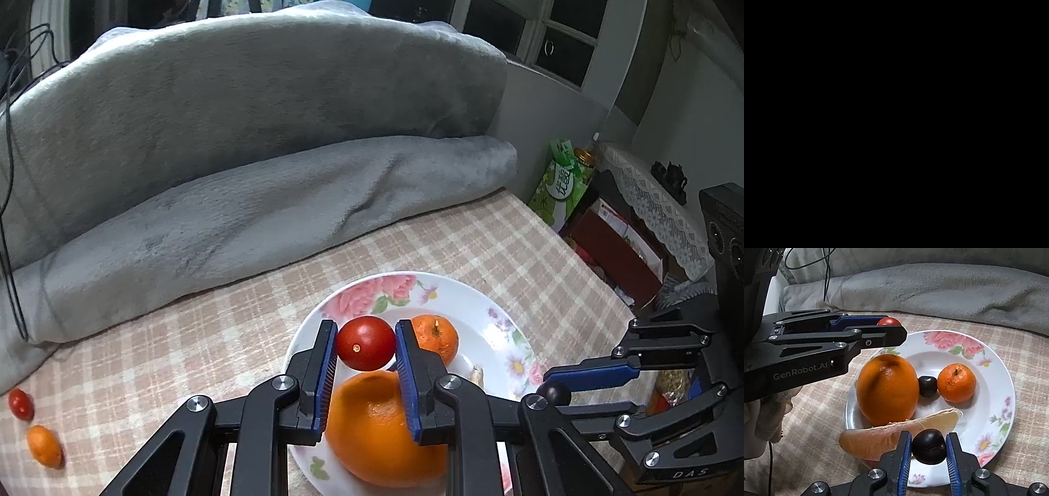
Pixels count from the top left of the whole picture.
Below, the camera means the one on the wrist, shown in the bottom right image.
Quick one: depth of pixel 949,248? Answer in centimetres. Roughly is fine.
Its depth is about 24 cm.

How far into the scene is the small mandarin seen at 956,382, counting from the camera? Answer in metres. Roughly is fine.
I'd say 0.17 m.

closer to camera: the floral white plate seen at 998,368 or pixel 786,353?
Pixel 786,353, it seems.

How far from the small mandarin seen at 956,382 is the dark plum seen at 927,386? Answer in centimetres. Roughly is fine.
Best guess: 4 cm.

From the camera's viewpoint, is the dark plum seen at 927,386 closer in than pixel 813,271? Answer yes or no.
yes

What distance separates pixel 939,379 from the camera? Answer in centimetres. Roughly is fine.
Pixel 939,379 sits about 19 cm away.

